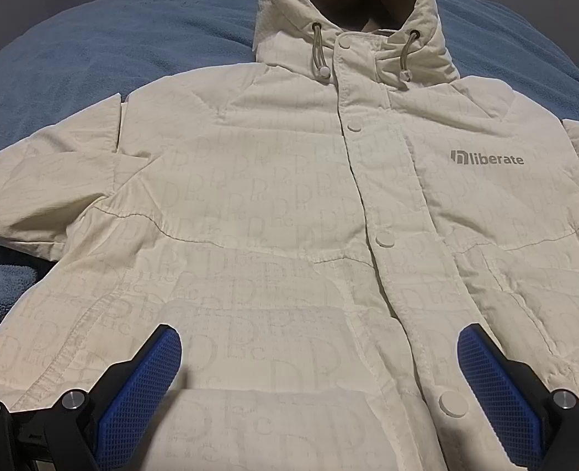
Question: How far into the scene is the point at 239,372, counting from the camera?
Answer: It's 6.0 in away.

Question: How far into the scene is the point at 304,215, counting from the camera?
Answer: It's 10.1 in away.

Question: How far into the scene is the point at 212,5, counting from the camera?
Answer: It's 23.2 in away.

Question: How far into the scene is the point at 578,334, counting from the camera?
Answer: It's 6.1 in away.

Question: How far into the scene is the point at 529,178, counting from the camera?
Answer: It's 10.9 in away.

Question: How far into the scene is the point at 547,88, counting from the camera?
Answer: It's 15.7 in away.

